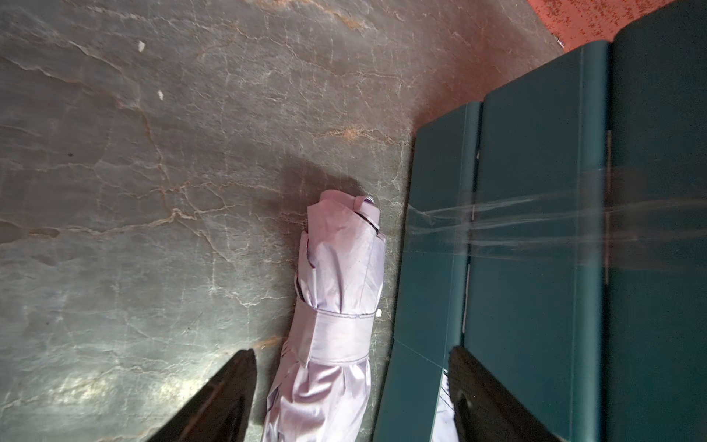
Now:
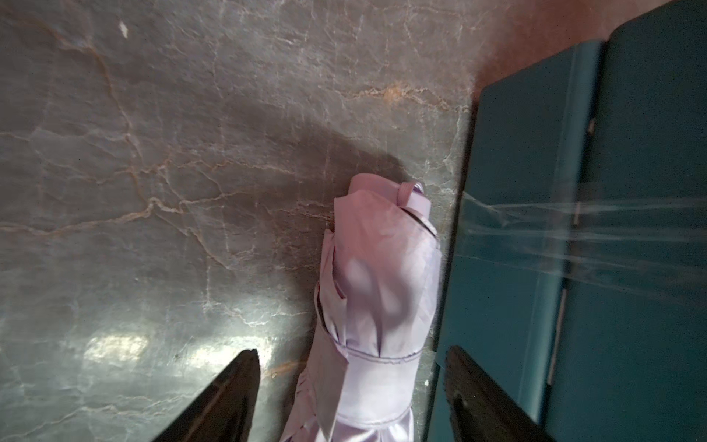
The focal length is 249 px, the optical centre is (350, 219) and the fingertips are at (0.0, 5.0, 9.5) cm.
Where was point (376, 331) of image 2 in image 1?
[338, 295]
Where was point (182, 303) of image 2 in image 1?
[194, 287]
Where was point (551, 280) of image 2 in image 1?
[460, 259]
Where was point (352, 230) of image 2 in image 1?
[319, 224]
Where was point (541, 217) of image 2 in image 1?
[453, 217]
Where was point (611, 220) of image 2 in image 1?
[490, 214]
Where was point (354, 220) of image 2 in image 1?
[321, 218]
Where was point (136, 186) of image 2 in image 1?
[164, 200]
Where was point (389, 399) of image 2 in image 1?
[348, 345]
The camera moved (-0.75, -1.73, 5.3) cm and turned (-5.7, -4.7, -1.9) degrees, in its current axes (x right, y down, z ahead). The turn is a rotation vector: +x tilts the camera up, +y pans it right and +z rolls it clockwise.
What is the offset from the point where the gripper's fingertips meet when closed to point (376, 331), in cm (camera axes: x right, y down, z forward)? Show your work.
In image 1: (338, 295)
Lens distortion: small
Corrected for the turn = (338, 295) rotated by (5.7, 4.7, 1.9) degrees = (356, 268)
Shift in y = 268 - 331 = -63 px
Pixels from centre = 268 - 219 = 49 px
Depth = (focal length * move down - pixels from centre * move ahead) / shift = (249 * (-1.73) - 49 * 5.3) / (-63) = (-430.77 - 259.7) / (-63) = -690.47 / (-63) = 11.0 cm
Right of the camera: about 1.1 cm
Down from the camera: about 4.7 cm
From the fingertips = (right, down, depth) - fingertips = (1.1, 4.7, 11.0) - (0.0, 5.0, 9.5) = (1.1, -0.3, 1.5) cm
Between the fingers? maybe
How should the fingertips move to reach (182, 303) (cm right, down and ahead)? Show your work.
In image 1: (194, 287)
Lens distortion: small
Corrected for the turn = (194, 287) rotated by (5.7, 4.7, 1.9) degrees = (222, 254)
Shift in y = 254 - 303 = -49 px
Pixels from centre = 254 - 219 = 35 px
Depth = (focal length * move down - pixels from centre * move ahead) / shift = (249 * (-1.73) - 35 * 5.3) / (-49) = (-430.77 - 185.5) / (-49) = -616.27 / (-49) = 12.6 cm
Right of the camera: about -8.6 cm
Down from the camera: about 4.0 cm
From the fingertips = (right, down, depth) - fingertips = (-8.6, 4.0, 12.6) - (0.0, 5.0, 9.5) = (-8.6, -1.0, 3.1) cm
Between the fingers? no
